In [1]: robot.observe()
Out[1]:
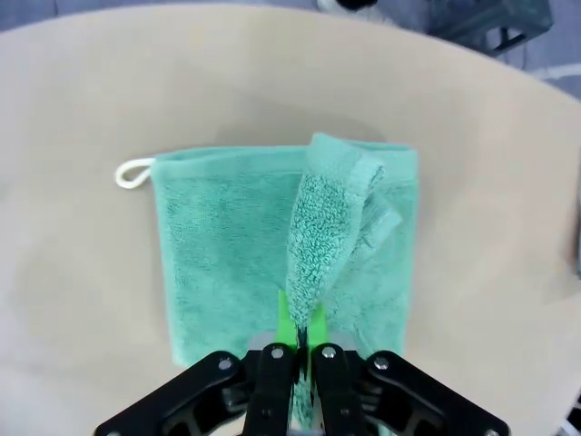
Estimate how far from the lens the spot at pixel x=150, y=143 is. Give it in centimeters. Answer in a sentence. From where the picture was taken, the spot at pixel x=150, y=143 is about 21.7 centimeters away.
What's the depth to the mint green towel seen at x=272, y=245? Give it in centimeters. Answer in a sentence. The camera is separated from the mint green towel seen at x=272, y=245 by 23.8 centimeters.
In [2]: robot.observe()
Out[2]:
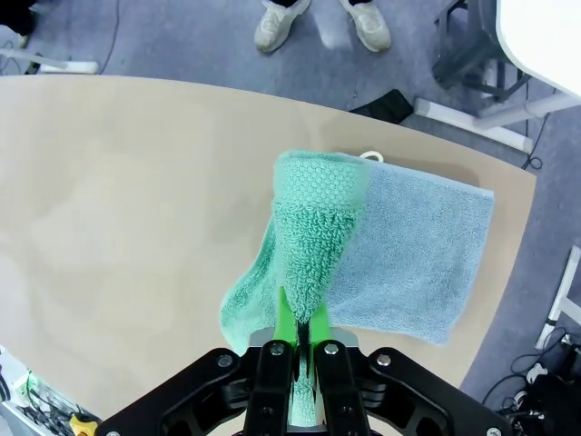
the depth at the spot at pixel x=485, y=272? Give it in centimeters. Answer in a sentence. Along the camera's viewing axis, the spot at pixel x=485, y=272 is 33.4 centimeters out.
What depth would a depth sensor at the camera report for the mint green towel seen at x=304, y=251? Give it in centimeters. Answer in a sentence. From where the picture was taken, the mint green towel seen at x=304, y=251 is about 12.6 centimeters away.
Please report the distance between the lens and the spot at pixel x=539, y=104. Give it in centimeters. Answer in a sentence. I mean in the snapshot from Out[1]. The depth of the spot at pixel x=539, y=104 is 24.8 centimeters.
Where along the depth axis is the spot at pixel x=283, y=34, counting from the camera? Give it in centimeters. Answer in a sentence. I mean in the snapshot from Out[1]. From where the picture was taken, the spot at pixel x=283, y=34 is about 21.1 centimeters away.
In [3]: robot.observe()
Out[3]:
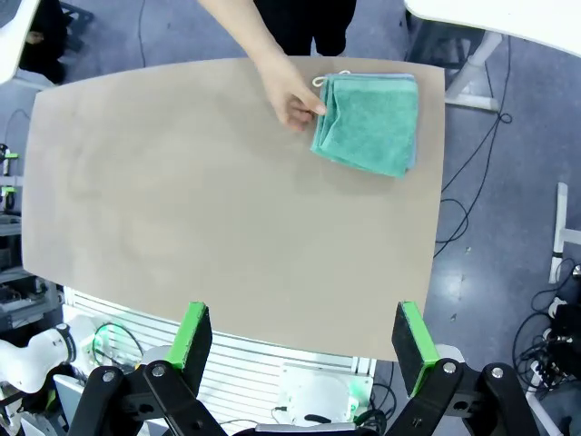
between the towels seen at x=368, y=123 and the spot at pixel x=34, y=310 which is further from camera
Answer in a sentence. Between the towels seen at x=368, y=123 and the spot at pixel x=34, y=310, the greater distance from the camera belongs to the spot at pixel x=34, y=310.
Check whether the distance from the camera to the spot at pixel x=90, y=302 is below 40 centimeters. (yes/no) no
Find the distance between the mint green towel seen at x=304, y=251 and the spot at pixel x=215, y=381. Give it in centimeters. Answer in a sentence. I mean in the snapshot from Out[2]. The 3D distance between the mint green towel seen at x=304, y=251 and the spot at pixel x=215, y=381 comes to 5.9 centimeters.
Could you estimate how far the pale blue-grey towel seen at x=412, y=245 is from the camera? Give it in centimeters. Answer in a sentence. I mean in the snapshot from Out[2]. The camera sees the pale blue-grey towel seen at x=412, y=245 at a depth of 32.4 centimeters.
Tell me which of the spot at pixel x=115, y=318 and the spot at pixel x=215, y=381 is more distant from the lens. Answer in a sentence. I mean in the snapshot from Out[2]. Of the spot at pixel x=115, y=318 and the spot at pixel x=215, y=381, the more distant from the viewpoint is the spot at pixel x=115, y=318.
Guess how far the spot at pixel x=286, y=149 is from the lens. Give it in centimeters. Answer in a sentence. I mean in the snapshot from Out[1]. The spot at pixel x=286, y=149 sits 22.5 centimeters from the camera.
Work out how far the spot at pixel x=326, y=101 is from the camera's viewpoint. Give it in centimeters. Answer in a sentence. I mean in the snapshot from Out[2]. The spot at pixel x=326, y=101 has a depth from the camera of 116.6 centimeters.
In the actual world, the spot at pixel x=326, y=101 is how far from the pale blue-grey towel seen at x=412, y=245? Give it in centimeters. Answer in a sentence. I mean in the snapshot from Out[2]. Going straight from the spot at pixel x=326, y=101 to the pale blue-grey towel seen at x=412, y=245 covers 97.1 centimeters.
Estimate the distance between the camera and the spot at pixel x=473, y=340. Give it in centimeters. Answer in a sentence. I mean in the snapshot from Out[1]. Relative to the camera, the spot at pixel x=473, y=340 sits at a depth of 29.5 centimeters.
